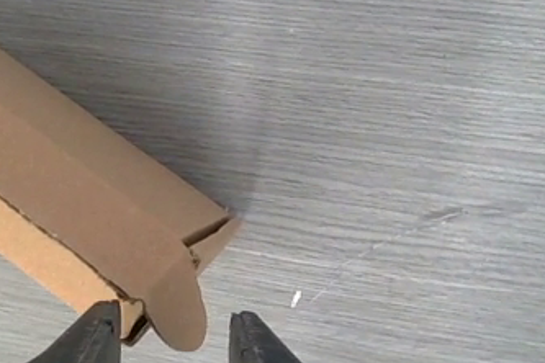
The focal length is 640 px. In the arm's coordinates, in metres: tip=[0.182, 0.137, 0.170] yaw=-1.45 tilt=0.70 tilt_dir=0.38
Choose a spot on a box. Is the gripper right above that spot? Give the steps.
Box: at (77, 206)
Going straight down, the gripper lands at: (197, 289)
Error right in the image ≈ -0.029 m
Error up in the image ≈ 0.024 m
Image right, in the arm's axes = (cos(yaw), sin(yaw)) = (cos(-1.45), sin(-1.45)) = (0.121, -0.993)
Image up, in the arm's axes = (-sin(yaw), cos(yaw)) = (0.993, 0.121)
Move = error right × image right + error up × image up = -0.029 × (0.121, -0.993) + 0.024 × (0.993, 0.121) = (0.020, 0.032) m
Goal = tip + move = (0.182, 0.137) + (0.020, 0.032) = (0.202, 0.169) m
Length of the move = √(0.020² + 0.032²) = 0.038 m
Lined up (within 0.02 m)? 0.038 ≥ 0.02, so no
